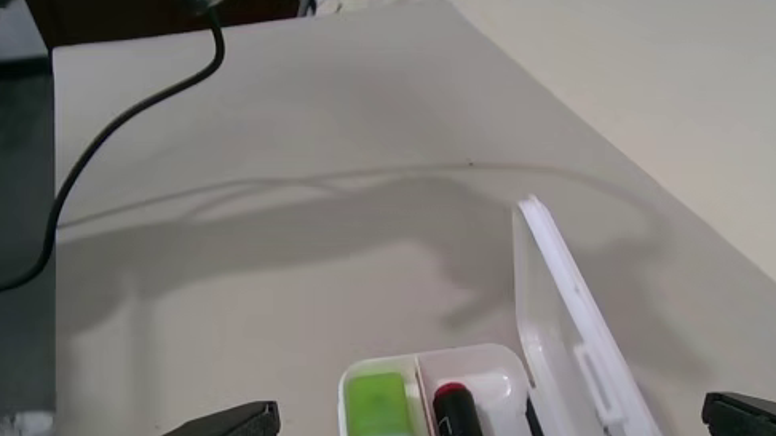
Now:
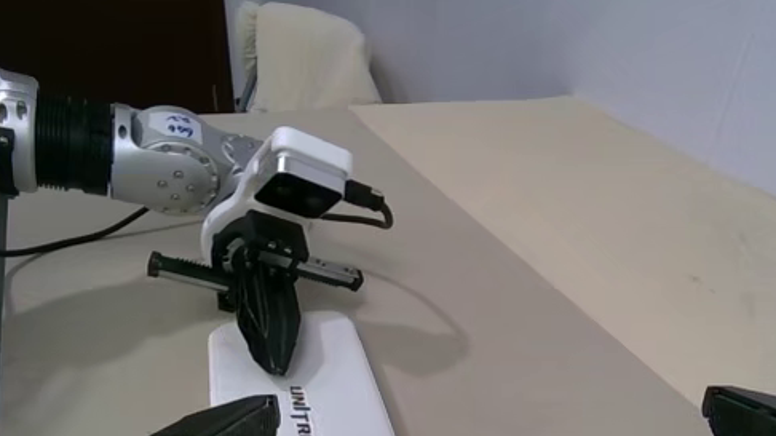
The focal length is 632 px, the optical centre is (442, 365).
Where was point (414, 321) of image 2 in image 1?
hidden
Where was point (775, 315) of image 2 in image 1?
out of view
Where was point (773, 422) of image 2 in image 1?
on the gripper
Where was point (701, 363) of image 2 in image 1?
out of view
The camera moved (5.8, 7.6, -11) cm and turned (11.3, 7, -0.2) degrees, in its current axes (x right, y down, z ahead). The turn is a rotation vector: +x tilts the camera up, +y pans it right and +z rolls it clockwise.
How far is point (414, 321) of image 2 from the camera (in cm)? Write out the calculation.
In image 1: hidden, so can't triangulate
Estimated depth ~ 42.9 cm
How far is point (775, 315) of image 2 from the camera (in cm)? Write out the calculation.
In image 1: out of view, so can't triangulate
Estimated depth ~ 50.1 cm
